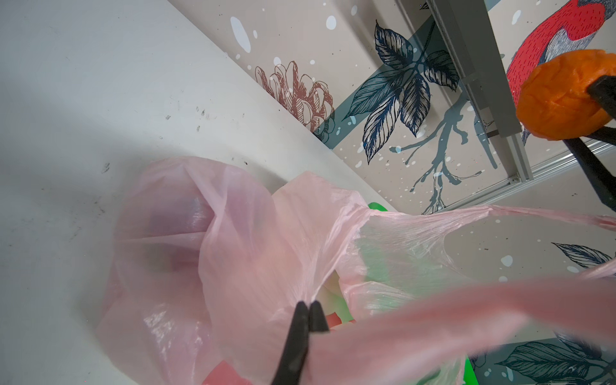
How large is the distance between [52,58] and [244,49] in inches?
13.51

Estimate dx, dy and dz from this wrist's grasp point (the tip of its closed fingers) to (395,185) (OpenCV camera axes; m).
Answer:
(0.335, -0.058, 0.723)

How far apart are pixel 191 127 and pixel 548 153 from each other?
1.038m

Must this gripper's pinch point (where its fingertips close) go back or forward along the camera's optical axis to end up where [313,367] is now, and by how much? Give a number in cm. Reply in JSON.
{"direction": "back", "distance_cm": 3.1}

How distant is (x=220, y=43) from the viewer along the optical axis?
484 millimetres

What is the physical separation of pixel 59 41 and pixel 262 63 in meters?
0.350

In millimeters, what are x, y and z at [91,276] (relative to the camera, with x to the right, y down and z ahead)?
(-171, 65, 171)

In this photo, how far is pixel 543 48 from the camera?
1.680ft

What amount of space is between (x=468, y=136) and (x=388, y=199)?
324 millimetres

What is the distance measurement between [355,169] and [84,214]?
2.226 ft

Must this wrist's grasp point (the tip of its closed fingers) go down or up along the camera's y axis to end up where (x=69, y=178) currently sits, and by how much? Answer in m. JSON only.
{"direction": "up", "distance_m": 0.059}

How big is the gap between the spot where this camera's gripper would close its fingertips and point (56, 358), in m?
0.178

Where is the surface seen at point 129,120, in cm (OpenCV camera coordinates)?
(-20.7, -7.3, 25.3)

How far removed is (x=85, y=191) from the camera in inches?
7.60

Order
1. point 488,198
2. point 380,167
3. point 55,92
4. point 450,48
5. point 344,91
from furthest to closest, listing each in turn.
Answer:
point 488,198
point 380,167
point 344,91
point 450,48
point 55,92

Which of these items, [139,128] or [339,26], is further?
[339,26]

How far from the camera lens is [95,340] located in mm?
157

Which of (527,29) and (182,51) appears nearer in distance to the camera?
(182,51)

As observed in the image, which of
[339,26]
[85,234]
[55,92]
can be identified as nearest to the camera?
[85,234]

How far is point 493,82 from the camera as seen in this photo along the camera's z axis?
1.293ft

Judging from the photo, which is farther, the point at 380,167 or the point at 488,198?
the point at 488,198

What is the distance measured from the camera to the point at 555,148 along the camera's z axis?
2.272 ft

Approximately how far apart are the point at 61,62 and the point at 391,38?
0.563 m

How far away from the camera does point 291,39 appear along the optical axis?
48.9cm

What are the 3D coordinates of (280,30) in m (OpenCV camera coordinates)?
(-0.059, -0.323, 0.477)

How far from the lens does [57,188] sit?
181 mm

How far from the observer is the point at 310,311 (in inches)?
3.37
